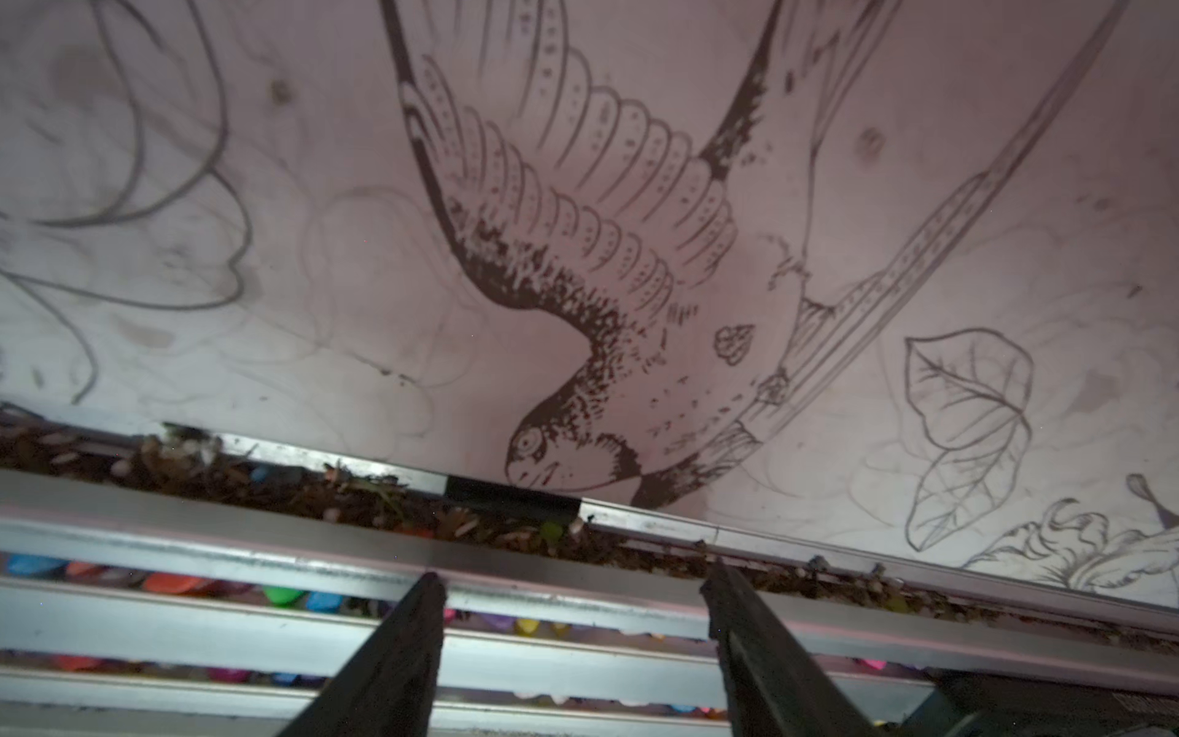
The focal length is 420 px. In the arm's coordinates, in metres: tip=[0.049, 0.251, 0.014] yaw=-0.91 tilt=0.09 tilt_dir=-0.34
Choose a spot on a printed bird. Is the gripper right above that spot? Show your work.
Printed bird: at (619, 228)
Going straight down, the gripper lands at: (568, 524)
Offset right in the image ≈ 0.008 m
Offset up in the image ≈ 0.074 m
Image right, in the arm's axes = (cos(yaw), sin(yaw)) = (cos(-0.91), sin(-0.91)) = (0.614, -0.790)
Image up, in the arm's axes = (-sin(yaw), cos(yaw)) = (0.790, 0.614)
Move = offset right × image right + offset up × image up = 0.008 × (0.614, -0.790) + 0.074 × (0.790, 0.614) = (0.063, 0.039) m
Goal = tip + move = (0.049, 0.251) + (0.063, 0.039) = (0.112, 0.290) m
Length of the move = √(0.063² + 0.039²) = 0.074 m
Lined up (within 0.02 m)? 0.074 ≥ 0.02, so no
